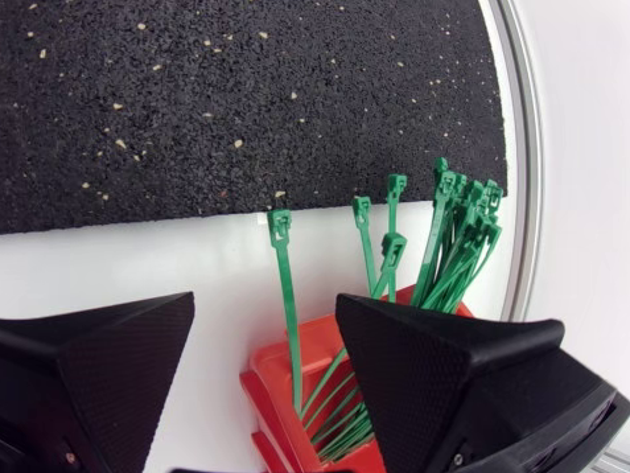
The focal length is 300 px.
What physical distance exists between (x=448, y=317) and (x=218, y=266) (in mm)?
139

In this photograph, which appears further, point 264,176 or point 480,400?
point 264,176

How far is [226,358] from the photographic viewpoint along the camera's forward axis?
18.8cm

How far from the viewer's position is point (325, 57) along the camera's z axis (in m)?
0.173

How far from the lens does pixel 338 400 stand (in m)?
0.204

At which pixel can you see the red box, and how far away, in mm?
(279, 382), 126 mm

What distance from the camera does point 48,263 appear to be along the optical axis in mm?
119

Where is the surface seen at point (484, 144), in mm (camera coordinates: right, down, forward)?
(189, -95, 281)

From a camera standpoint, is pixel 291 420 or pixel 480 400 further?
pixel 291 420

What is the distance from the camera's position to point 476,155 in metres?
0.274

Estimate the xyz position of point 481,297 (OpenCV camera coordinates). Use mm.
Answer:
(224, 82, 351)

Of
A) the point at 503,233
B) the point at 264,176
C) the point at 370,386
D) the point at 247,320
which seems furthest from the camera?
the point at 503,233

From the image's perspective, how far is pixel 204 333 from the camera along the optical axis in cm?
17.7

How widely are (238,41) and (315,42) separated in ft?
0.172

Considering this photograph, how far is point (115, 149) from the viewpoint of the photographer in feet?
0.405

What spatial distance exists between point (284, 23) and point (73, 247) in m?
0.187

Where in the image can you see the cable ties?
(453, 231)

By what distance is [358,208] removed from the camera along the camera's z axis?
140mm

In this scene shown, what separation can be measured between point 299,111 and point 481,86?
244mm
